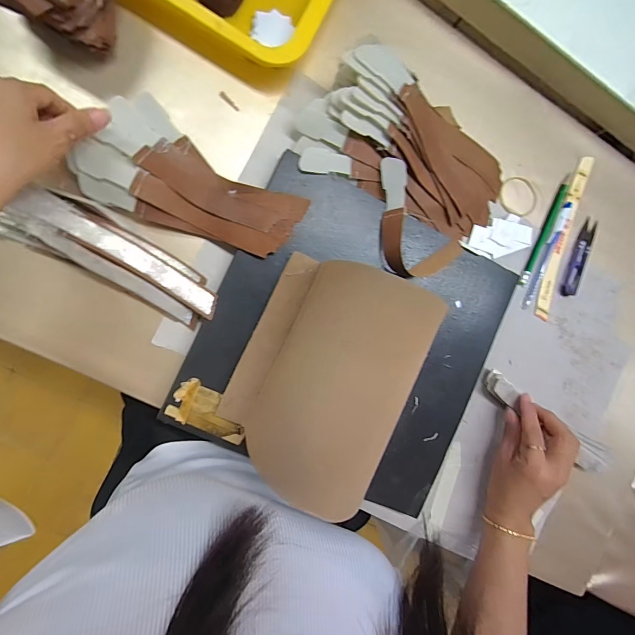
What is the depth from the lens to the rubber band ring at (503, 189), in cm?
42.0
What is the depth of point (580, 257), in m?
0.429
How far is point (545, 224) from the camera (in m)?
0.419
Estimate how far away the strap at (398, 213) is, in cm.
36.4
